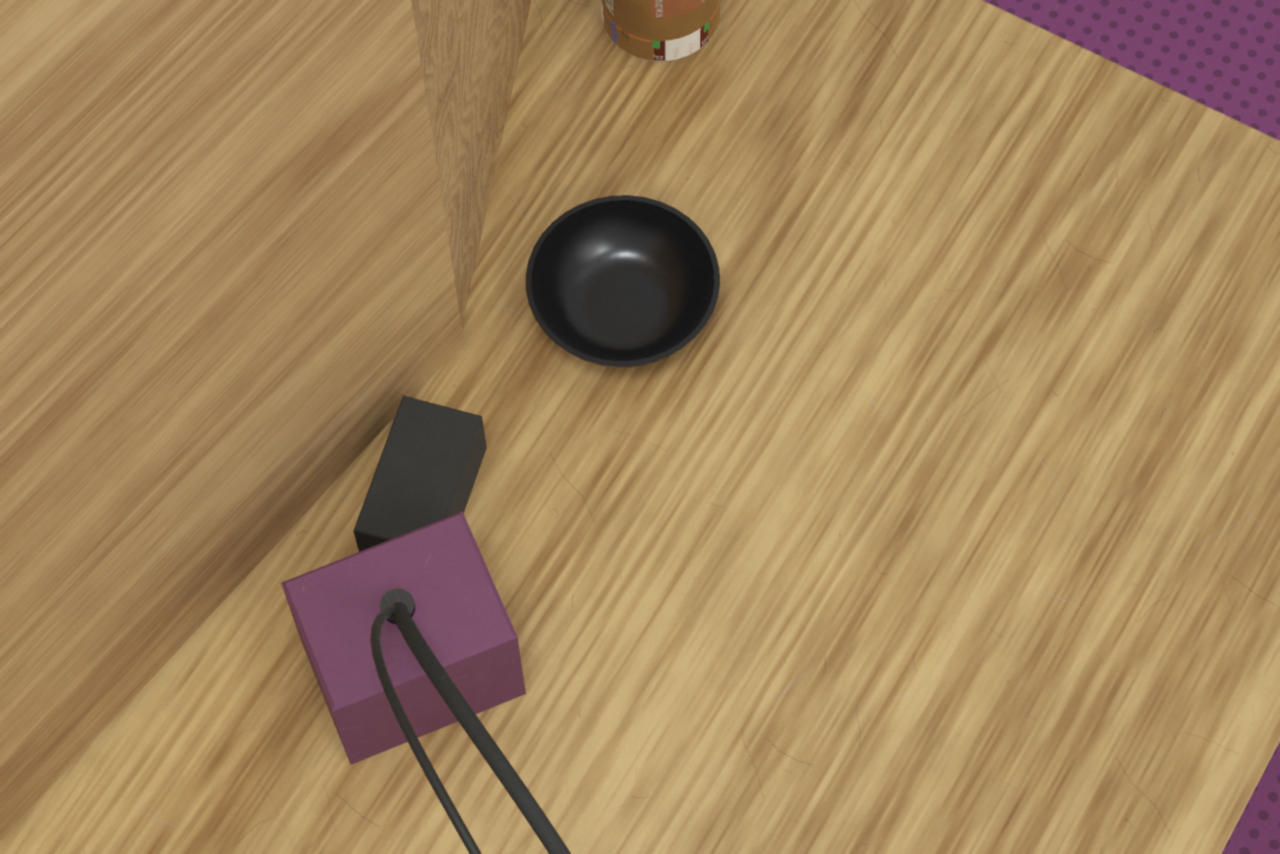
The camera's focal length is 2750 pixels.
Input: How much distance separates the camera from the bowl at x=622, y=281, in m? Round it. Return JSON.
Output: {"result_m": 1.4}
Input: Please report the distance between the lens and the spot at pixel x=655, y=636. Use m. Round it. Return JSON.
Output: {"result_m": 1.4}
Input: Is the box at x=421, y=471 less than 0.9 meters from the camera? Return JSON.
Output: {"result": false}
